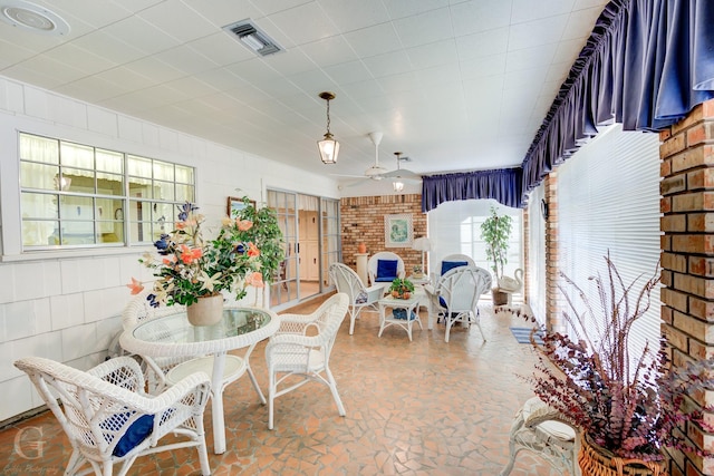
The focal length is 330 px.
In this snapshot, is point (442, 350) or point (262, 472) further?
point (442, 350)

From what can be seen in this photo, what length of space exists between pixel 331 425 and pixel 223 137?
3340 mm

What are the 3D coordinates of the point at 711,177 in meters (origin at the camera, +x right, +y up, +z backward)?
(1.15, 0.20, -1.08)

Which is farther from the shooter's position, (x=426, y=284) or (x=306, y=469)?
(x=426, y=284)

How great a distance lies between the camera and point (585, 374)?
4.07 feet

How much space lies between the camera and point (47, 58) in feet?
7.08

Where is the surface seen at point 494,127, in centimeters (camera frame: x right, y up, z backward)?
(155, 124, -375)

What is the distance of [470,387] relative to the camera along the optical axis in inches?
112

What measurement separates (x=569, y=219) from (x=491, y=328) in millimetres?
1813

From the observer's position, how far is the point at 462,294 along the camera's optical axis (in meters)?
4.00

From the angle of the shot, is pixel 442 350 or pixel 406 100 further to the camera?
pixel 442 350

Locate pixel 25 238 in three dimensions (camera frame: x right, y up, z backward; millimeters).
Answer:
(-2521, 0, -2535)

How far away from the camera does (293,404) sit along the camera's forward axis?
2602 mm

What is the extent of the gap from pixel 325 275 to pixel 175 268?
5.10 metres

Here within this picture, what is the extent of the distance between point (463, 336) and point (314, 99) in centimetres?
325

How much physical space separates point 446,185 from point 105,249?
17.9ft

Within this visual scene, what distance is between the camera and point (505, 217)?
20.4 ft

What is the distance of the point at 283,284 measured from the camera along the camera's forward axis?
564 centimetres

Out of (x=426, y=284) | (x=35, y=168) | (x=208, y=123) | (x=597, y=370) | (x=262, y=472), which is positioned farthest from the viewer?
(x=426, y=284)

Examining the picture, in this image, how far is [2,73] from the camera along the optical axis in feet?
7.63

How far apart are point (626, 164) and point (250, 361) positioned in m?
3.54

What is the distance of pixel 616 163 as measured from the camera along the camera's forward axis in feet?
7.24

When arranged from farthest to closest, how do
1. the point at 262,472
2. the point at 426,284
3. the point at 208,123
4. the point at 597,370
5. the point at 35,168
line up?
the point at 426,284 → the point at 208,123 → the point at 35,168 → the point at 262,472 → the point at 597,370
